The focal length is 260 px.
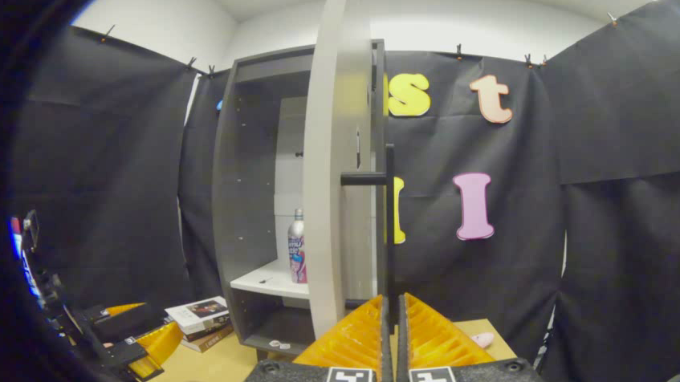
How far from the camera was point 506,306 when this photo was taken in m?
0.841

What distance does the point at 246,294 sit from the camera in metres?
0.642

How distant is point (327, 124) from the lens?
0.147 m

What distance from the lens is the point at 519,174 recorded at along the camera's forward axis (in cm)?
86.3

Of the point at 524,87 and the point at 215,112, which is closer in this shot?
the point at 524,87

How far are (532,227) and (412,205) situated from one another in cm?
52.2

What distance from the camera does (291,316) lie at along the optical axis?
0.739 metres

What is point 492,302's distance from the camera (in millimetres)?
862

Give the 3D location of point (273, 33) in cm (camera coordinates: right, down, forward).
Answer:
(-57.3, -132.5, 156.3)

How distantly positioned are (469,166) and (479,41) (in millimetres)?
934

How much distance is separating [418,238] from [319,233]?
885mm

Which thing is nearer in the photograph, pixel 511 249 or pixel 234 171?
pixel 234 171

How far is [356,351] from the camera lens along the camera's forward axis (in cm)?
8.4

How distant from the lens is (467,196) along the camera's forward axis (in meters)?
0.911

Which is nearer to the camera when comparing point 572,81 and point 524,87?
point 572,81

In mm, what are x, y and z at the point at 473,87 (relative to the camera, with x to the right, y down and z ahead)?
(561, -531, 940)

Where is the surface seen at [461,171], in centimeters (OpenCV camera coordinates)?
(47.4, -9.1, 93.4)

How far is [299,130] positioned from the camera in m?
0.826

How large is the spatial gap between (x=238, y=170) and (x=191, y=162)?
0.737m

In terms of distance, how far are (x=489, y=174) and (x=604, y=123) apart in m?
0.536

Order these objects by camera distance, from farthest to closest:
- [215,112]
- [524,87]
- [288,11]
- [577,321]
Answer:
[288,11] → [215,112] → [524,87] → [577,321]

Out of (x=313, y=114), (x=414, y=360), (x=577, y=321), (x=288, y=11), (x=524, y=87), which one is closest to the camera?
(x=414, y=360)

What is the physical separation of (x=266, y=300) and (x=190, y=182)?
2.649 ft
